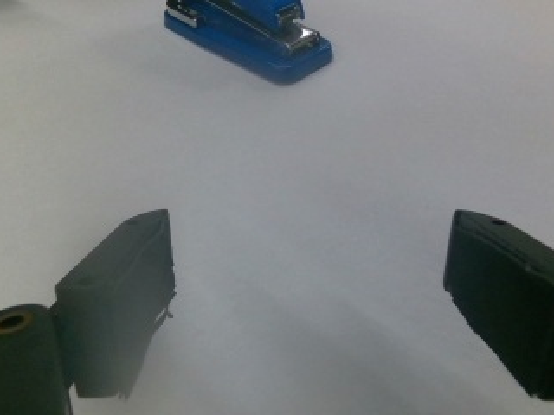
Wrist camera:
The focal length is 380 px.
Which of the spot at pixel (x=447, y=197) and the spot at pixel (x=423, y=357) is at the front, depth-wise?
(A) the spot at pixel (x=447, y=197)
(B) the spot at pixel (x=423, y=357)
Answer: B
For this photo, is the spot at pixel (x=400, y=370) or the spot at pixel (x=291, y=168) closer to the camera?
(A) the spot at pixel (x=291, y=168)
(B) the spot at pixel (x=400, y=370)
Answer: B
Say which is more distant from the camera: the spot at pixel (x=447, y=178) or the spot at pixel (x=227, y=120).
(A) the spot at pixel (x=227, y=120)
(B) the spot at pixel (x=447, y=178)
Answer: A
Judging from the image, how far is the spot at pixel (x=447, y=178) from the spot at pixel (x=447, y=197)?
Answer: 0.5 inches
How far is the spot at pixel (x=333, y=42) from where the picture was taken?
(A) 16.9 inches
(B) 47.1 inches
(C) 10.1 inches
(D) 28.2 inches
Answer: C
Roughly how far is the spot at pixel (x=227, y=120) from the spot at pixel (x=423, y=357) in the actual scene?
(A) 8.6 inches
(B) 5.9 inches
Answer: B
Could you work out the distance between the spot at pixel (x=291, y=168) and the spot at pixel (x=400, y=370)?
(A) 2.0 inches
(B) 3.9 inches
Answer: B
